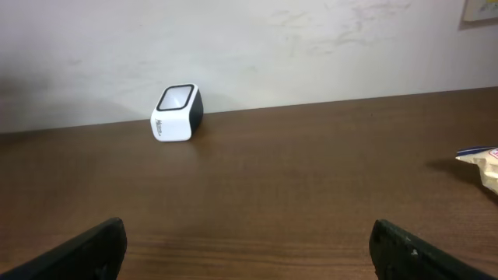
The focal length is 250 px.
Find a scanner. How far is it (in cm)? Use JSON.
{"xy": [177, 113], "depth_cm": 51.5}
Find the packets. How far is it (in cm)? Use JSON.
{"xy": [482, 160], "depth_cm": 30.1}
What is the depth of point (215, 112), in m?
0.652
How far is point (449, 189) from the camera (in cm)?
31.4
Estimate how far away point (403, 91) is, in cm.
57.0
